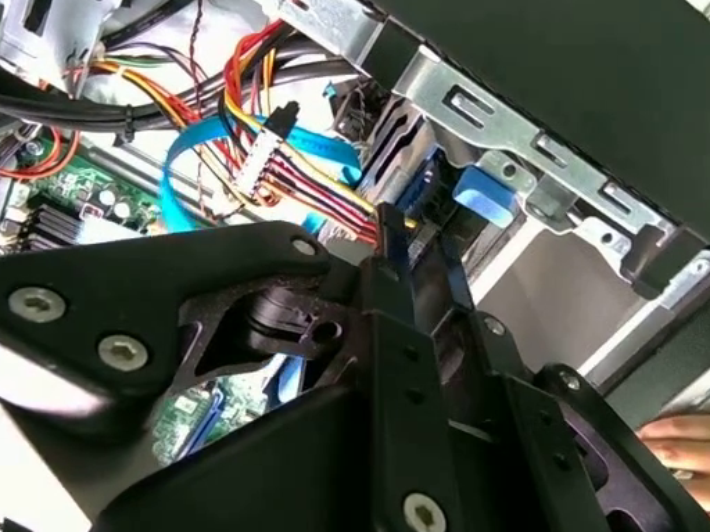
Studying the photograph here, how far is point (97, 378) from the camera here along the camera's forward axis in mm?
65

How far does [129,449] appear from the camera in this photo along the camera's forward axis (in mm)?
71

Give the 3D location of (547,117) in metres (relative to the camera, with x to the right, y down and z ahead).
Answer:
(0.043, -0.034, 0.123)

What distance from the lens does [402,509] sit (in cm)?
6.3

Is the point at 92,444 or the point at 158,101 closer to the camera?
the point at 92,444

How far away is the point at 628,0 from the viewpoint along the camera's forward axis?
0.112 m

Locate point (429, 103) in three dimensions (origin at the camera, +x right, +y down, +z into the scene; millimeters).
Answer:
(17, -38, 128)

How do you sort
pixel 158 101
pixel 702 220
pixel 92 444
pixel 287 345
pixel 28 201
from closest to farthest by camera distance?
pixel 92 444
pixel 287 345
pixel 702 220
pixel 158 101
pixel 28 201

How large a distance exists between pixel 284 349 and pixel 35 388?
0.167 ft

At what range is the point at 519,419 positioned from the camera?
8.9cm

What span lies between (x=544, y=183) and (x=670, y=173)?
33 mm

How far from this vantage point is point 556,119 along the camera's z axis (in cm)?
12.4

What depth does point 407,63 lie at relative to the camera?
0.406ft

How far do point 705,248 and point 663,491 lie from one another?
3.01 inches

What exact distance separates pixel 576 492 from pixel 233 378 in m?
0.309

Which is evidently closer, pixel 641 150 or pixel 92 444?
pixel 92 444

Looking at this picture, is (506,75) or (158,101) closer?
(506,75)

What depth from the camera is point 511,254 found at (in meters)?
0.161

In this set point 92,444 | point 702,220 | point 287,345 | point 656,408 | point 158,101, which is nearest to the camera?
point 92,444

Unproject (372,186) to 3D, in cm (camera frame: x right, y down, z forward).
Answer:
(0.6, -2.7, 19.0)

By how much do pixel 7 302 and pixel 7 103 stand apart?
0.170 meters

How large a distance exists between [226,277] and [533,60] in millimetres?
80

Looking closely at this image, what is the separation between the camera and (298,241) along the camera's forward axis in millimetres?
114
